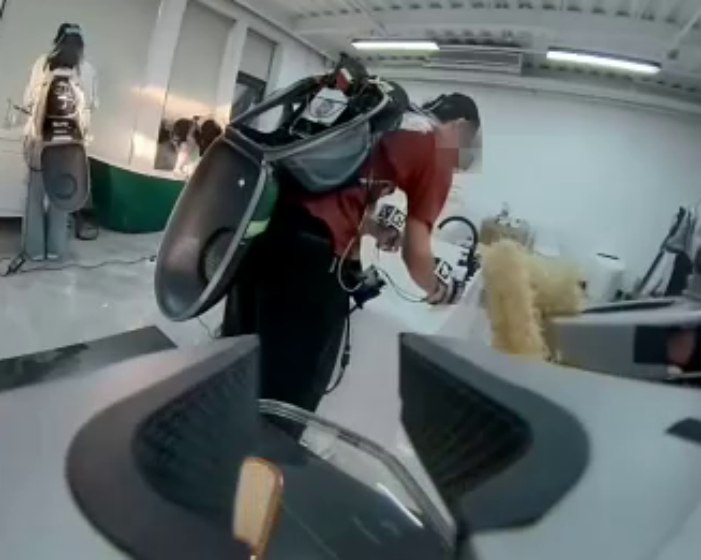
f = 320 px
At what distance from the camera does the surface at (217,78) appear? Answer in a sentence.
The estimated depth of the surface at (217,78) from the camera is 10.3 ft.
How far is the surface at (532,5) from where the picture was taken? Answer in a sentence.
The scene depth at the surface at (532,5) is 7.0 ft.
Relative to the camera, is the surface at (251,464) nearer than the surface at (421,181)? Return a boolean.
True
Quick check: how far is the surface at (251,464) from the surface at (421,181)? Answer in a sentence.
The real-world distance between the surface at (251,464) and the surface at (421,181) is approximately 2.5 ft.
